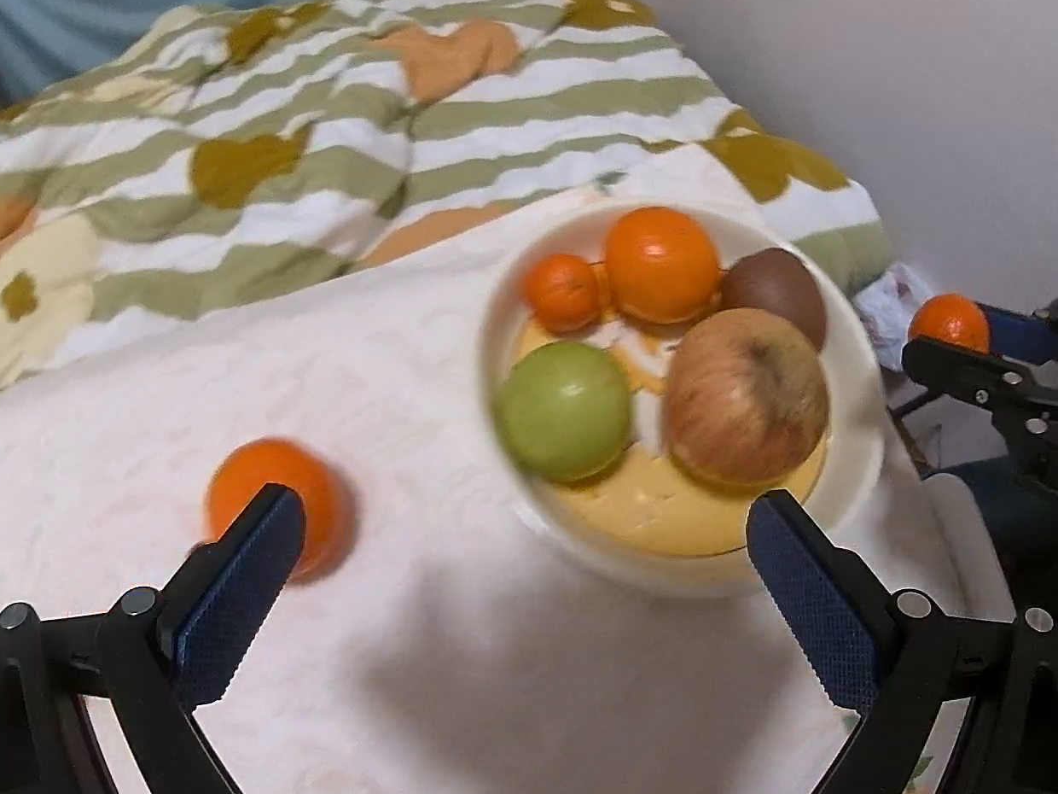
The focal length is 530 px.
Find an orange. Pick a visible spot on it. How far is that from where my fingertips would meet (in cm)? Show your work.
Where the fingertips would meet: at (528, 476), depth ~ 13.1 cm
Orange: at (662, 265), depth ~ 23.1 cm
Forward = object depth - fingertip depth = 23.1 - 13.1 = 10.0 cm
Right of the fingertips ~ 6.0 cm
Down from the fingertips ~ -6.8 cm
Straight-line distance = sqrt(forward**2 + right**2 + down**2) = sqrt(10.0**2 + 6.0**2 + (-6.8)**2) = 13.5 cm
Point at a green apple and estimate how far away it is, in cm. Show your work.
Position in the image: (563, 408)
Edges: (503, 442), (627, 380)
Size in the image = sqrt((627 - 503)**2 + (442 - 380)**2) = 139 px
Actual size ~ 5.1 cm
Distance = focal length * actual size / size in the image = 530 * 5.1 / 139 = 19.4 cm
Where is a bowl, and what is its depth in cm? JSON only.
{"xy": [852, 463], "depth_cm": 20.5}
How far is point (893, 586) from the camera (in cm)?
19.2
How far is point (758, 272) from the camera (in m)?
0.236
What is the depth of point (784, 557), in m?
0.087
